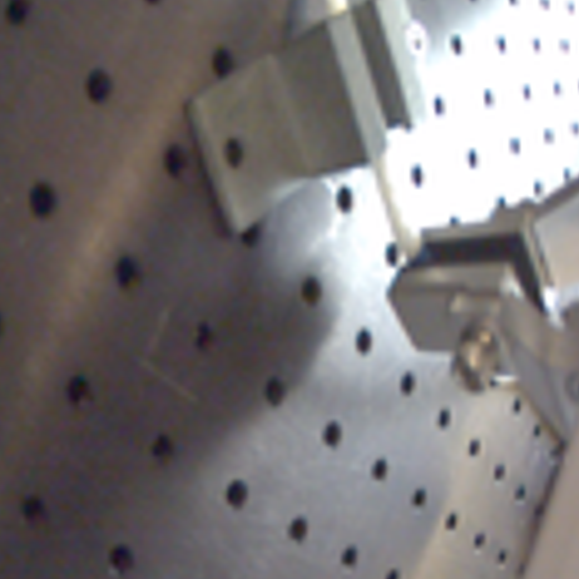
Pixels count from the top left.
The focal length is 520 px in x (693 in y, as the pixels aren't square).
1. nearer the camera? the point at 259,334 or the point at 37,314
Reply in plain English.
The point at 37,314 is closer.
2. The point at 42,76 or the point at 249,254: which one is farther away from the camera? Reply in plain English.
The point at 249,254 is further.
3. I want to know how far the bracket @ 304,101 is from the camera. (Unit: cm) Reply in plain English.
I'd say 13.3 cm.
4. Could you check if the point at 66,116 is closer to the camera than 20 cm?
Yes.
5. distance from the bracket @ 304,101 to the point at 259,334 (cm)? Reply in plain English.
About 4.8 cm.
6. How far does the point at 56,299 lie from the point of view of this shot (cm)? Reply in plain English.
10.9 cm.
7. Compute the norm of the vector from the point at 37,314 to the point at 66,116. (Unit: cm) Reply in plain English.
Estimated: 3.4 cm.
